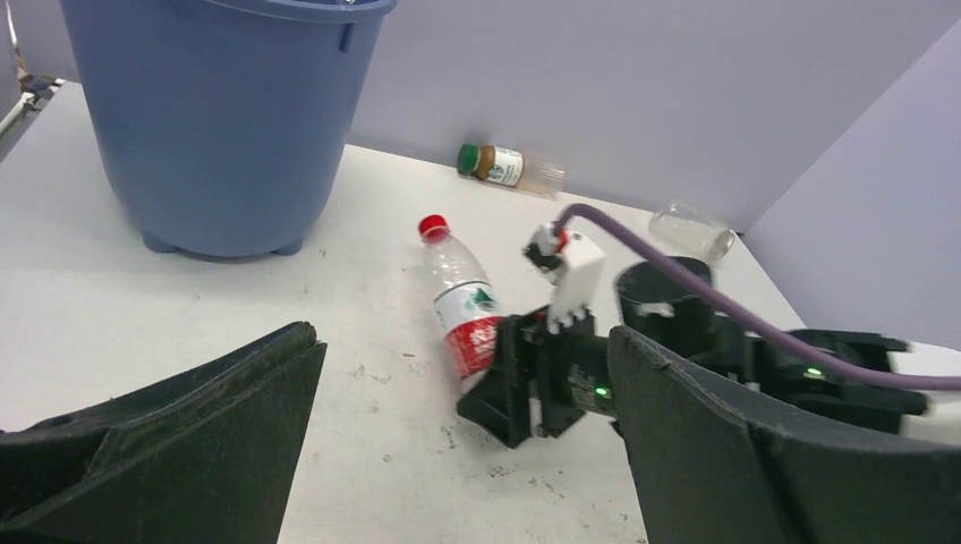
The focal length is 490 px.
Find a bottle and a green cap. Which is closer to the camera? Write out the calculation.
Bottle: pixel (465, 300), depth ≈ 45.3 cm
Green cap: pixel (468, 158), depth ≈ 73.1 cm
Depths: 45.3 < 73.1
Answer: bottle
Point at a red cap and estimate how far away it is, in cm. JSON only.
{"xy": [432, 227], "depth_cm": 53.0}
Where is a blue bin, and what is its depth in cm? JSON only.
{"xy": [221, 78], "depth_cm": 32.9}
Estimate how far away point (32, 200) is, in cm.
45.4
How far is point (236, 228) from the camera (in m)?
0.45
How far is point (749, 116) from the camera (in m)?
0.80
